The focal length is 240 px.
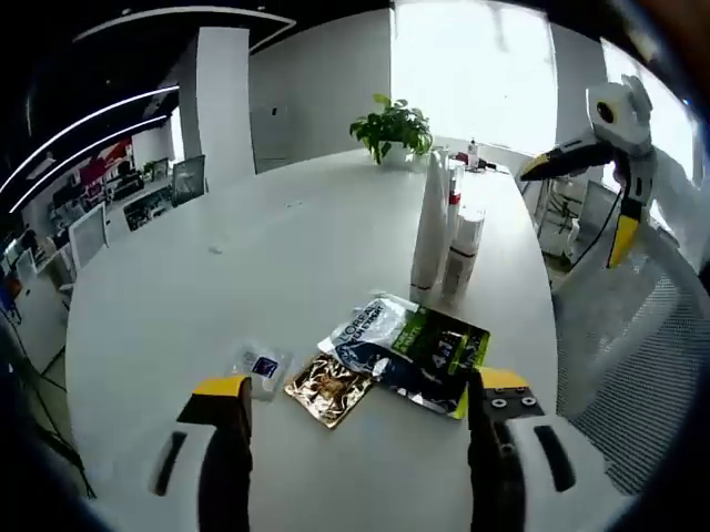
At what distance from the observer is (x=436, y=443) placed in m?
0.146

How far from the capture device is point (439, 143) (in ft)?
6.992

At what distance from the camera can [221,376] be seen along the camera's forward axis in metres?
0.197

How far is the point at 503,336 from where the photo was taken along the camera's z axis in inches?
9.13

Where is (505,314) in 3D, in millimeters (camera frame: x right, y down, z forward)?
(193, 63, 261)

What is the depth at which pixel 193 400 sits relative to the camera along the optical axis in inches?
2.62

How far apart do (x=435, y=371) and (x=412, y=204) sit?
463mm

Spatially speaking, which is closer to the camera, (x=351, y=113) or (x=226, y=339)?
(x=226, y=339)

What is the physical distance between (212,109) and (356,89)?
1688 mm

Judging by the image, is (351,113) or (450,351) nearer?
(450,351)

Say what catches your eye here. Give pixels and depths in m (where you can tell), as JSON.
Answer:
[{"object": "dark blue-and-white sachet", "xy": [372, 338], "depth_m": 0.240}, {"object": "red collar", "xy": [454, 198]}, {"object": "tall white tapered tube", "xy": [429, 229], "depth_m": 0.221}, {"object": "crinkled gold foil sachet", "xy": [328, 388], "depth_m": 0.194}, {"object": "green-and-black sachet", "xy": [442, 353], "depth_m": 0.221}, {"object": "blue label", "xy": [262, 367], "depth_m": 0.211}]

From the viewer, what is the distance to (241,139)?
2346 mm

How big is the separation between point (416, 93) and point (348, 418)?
2726mm

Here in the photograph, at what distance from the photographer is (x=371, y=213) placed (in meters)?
0.527

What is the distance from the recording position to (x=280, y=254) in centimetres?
39.0

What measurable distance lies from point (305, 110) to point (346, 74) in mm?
747

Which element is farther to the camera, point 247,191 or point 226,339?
point 247,191

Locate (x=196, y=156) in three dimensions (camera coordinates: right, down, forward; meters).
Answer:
(-1.408, -0.952, 1.512)
